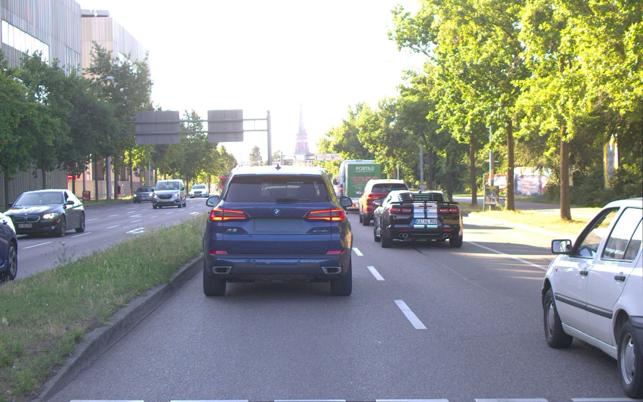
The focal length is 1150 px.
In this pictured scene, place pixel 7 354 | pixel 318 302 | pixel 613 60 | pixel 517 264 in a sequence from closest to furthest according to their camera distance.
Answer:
pixel 7 354 < pixel 318 302 < pixel 517 264 < pixel 613 60

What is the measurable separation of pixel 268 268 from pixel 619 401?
21.0 ft

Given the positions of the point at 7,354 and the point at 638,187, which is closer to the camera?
the point at 7,354

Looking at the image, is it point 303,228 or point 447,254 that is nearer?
point 303,228

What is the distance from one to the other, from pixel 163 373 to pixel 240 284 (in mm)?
5594

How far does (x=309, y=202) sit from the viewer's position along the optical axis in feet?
46.1

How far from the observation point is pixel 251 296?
1553 cm

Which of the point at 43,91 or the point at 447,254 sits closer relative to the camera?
the point at 447,254

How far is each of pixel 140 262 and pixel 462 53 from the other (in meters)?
29.9

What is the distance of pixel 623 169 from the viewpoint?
5671cm

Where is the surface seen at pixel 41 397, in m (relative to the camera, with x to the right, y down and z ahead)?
(-1.92, 1.38, 7.95)

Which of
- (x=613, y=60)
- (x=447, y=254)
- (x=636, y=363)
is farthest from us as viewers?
(x=613, y=60)

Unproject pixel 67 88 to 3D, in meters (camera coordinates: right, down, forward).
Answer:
(-16.92, -7.21, 77.11)

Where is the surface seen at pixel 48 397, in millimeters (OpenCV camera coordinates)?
(-1878, 1381, 7958)

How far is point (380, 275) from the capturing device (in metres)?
19.1

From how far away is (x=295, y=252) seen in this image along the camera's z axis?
45.8ft

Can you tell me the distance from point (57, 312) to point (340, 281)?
3.92 m

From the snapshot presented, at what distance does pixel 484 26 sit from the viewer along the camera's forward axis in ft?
132

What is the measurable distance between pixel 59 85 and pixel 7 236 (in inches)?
2425

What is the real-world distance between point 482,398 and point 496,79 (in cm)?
3815

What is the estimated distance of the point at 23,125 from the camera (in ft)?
215

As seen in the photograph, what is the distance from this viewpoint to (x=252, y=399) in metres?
8.19

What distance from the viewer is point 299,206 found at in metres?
14.0
